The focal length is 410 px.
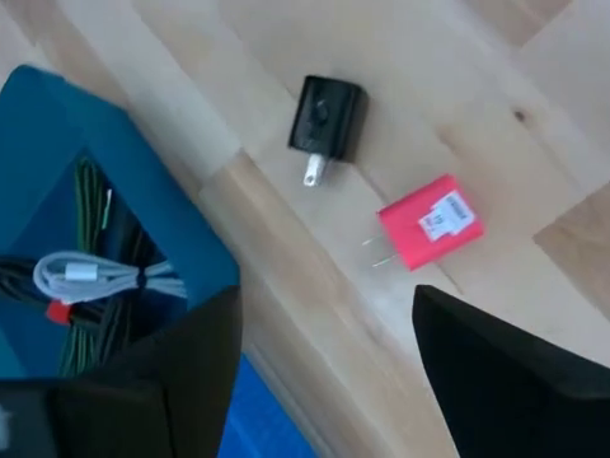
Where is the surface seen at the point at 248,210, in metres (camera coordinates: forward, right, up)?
(0.261, -0.036, 0.012)

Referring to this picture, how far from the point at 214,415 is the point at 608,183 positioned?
200mm

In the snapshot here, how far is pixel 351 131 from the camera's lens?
20.6 centimetres

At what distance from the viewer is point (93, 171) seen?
11.39 inches

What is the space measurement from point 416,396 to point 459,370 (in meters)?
0.161

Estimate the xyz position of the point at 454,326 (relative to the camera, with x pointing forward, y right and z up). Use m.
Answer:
(0.085, 0.031, -0.020)

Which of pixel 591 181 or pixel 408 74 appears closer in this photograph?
pixel 591 181

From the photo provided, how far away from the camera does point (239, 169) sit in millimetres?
262

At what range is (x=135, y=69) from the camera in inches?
11.35

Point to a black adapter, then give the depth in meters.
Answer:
(327, 117), 0.205 meters

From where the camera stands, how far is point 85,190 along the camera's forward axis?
0.945ft

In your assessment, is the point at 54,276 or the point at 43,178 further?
the point at 43,178

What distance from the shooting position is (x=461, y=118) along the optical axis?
0.212 meters

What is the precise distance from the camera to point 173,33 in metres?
0.275

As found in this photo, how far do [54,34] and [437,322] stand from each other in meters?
0.363

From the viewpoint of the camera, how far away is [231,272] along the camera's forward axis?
0.830ft

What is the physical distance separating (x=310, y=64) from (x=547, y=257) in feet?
0.534

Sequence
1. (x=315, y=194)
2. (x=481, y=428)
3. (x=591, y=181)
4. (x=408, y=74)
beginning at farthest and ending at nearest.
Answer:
(x=315, y=194), (x=408, y=74), (x=591, y=181), (x=481, y=428)
